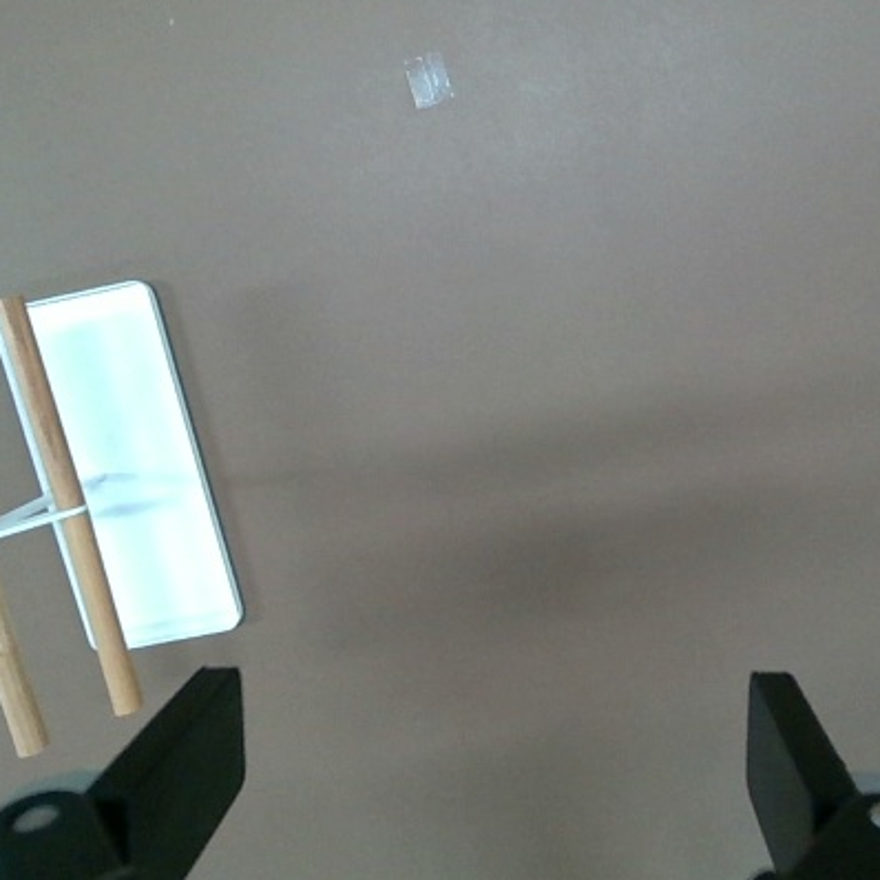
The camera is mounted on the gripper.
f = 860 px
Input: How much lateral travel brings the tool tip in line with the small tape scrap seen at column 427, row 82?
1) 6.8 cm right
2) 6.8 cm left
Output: 2
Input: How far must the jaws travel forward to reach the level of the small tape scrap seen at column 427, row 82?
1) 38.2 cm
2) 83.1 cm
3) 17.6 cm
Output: 1
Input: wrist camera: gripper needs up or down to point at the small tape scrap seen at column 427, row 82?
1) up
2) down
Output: 1
